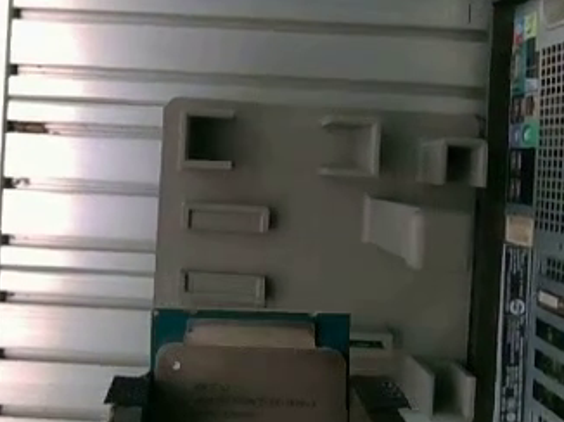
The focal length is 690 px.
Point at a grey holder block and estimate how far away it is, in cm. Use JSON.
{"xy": [447, 159], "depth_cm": 45.6}
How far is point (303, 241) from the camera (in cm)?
46.9
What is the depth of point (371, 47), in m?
0.477
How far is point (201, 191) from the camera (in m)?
0.469
